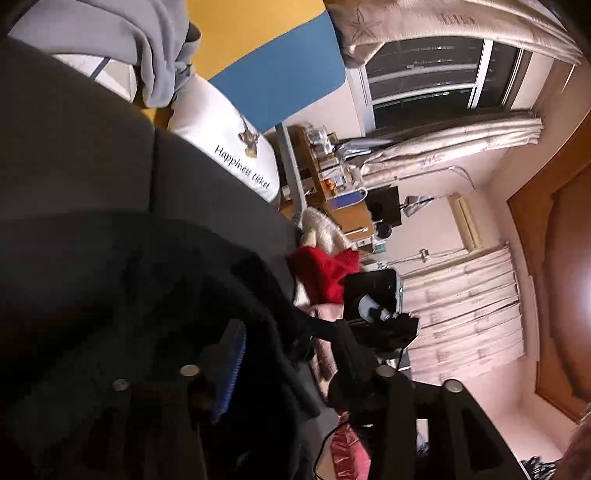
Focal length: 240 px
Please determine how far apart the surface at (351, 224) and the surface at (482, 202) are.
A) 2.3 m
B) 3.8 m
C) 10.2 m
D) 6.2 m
A
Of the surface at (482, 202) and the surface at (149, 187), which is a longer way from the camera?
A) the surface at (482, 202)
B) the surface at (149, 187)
A
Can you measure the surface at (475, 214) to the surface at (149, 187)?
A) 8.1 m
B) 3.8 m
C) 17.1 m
B
